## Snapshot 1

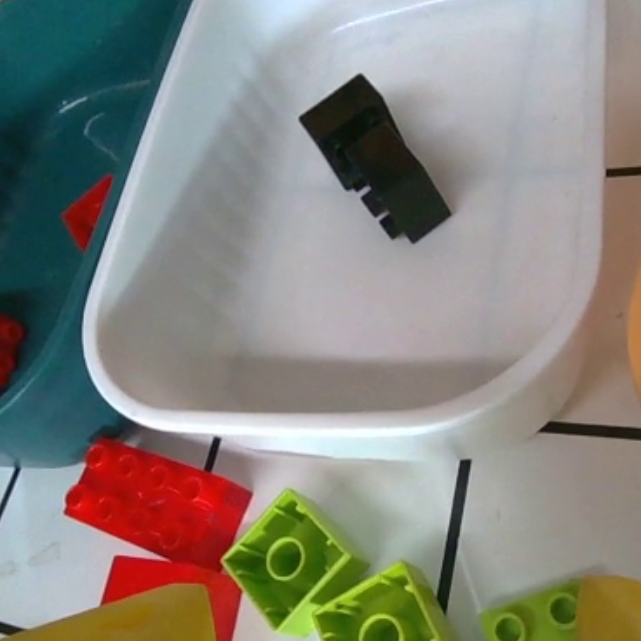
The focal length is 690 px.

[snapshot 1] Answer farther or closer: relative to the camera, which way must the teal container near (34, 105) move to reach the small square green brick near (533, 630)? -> closer
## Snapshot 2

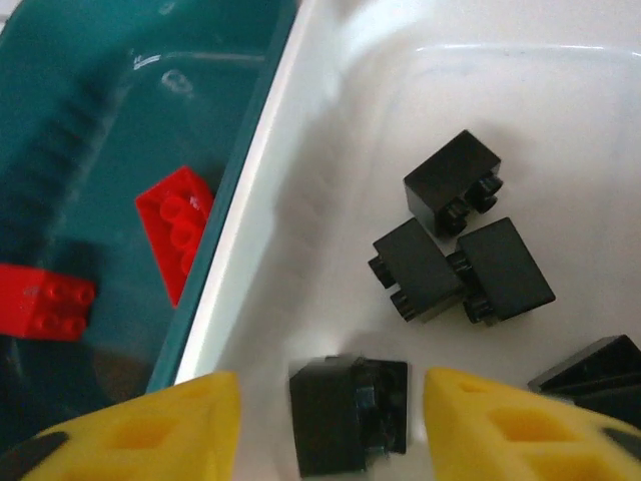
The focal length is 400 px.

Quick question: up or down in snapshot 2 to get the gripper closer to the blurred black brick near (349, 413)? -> down
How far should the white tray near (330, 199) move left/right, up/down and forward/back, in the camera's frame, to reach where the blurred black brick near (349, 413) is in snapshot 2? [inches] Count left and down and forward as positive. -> [-0.2, 2.9, -2.3]
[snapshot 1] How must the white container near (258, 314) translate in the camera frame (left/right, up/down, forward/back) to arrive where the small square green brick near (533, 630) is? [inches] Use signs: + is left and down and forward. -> [-3.6, 3.7, -3.7]
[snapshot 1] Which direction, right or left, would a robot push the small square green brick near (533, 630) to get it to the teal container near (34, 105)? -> left
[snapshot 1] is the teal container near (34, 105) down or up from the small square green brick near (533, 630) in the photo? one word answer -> up
